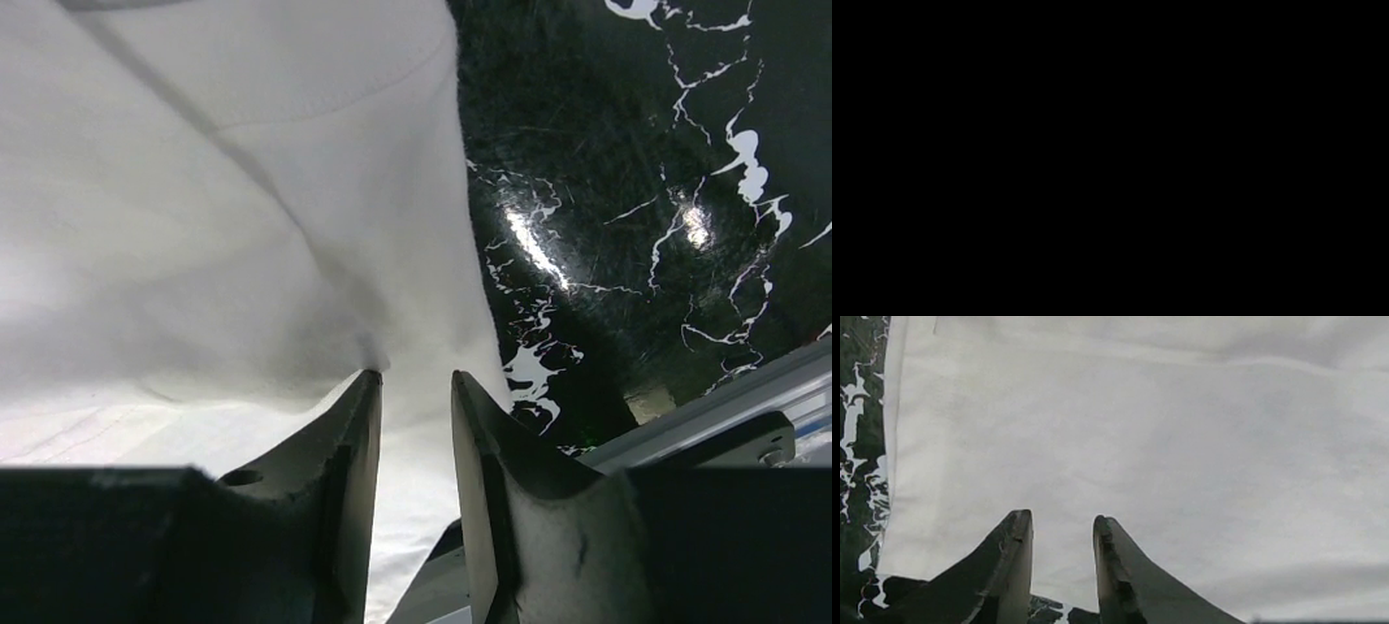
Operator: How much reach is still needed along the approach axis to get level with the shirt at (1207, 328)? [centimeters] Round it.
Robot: roughly 10 centimeters
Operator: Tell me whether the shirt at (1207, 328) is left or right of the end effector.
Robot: right
